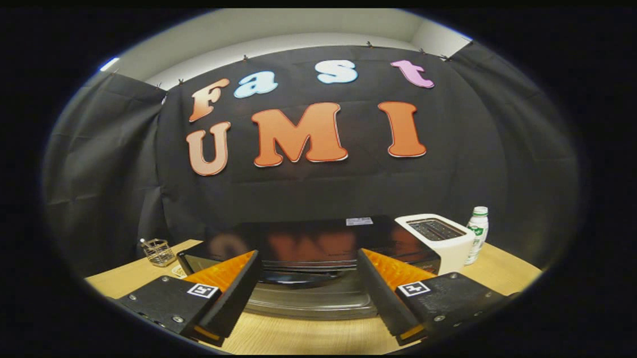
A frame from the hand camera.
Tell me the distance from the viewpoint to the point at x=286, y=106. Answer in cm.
About 67 cm
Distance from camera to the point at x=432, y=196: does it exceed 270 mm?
Yes
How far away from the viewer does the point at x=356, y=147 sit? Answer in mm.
About 649 mm
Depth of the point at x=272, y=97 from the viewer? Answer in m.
About 0.67 m
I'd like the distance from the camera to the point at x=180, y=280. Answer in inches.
About 3 in
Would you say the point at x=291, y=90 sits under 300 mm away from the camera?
No
